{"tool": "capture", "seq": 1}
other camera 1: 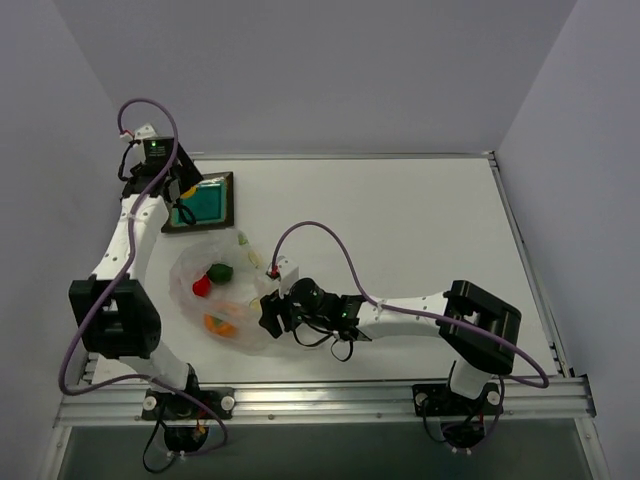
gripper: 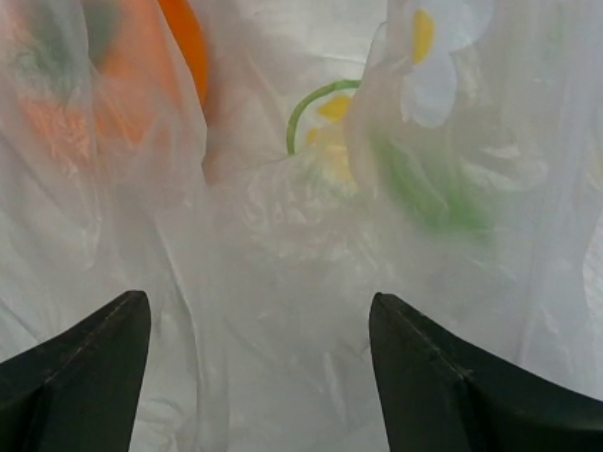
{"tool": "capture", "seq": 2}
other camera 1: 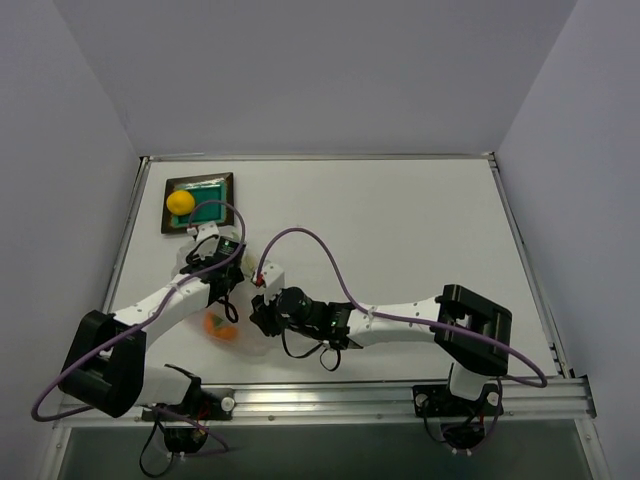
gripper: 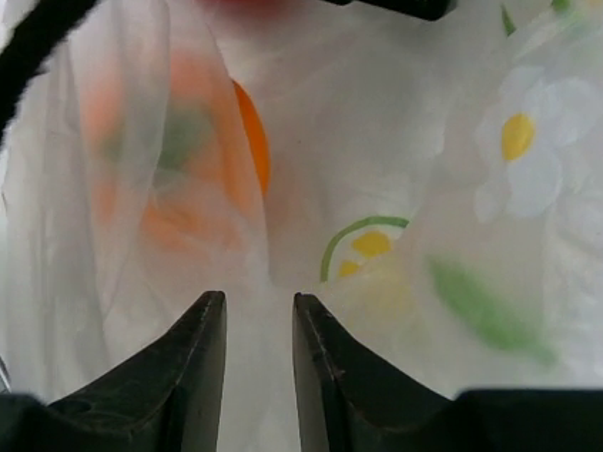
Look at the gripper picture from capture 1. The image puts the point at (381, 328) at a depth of 5.3 inches.
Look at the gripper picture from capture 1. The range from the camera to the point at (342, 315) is 8.9 inches.
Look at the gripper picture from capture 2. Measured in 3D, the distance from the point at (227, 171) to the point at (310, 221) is 1.7 inches.
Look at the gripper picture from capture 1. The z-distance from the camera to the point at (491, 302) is 8.1 inches.
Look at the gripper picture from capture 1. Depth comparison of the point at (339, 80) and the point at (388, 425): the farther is the point at (339, 80).
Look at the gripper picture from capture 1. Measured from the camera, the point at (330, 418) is 8.5 inches away.
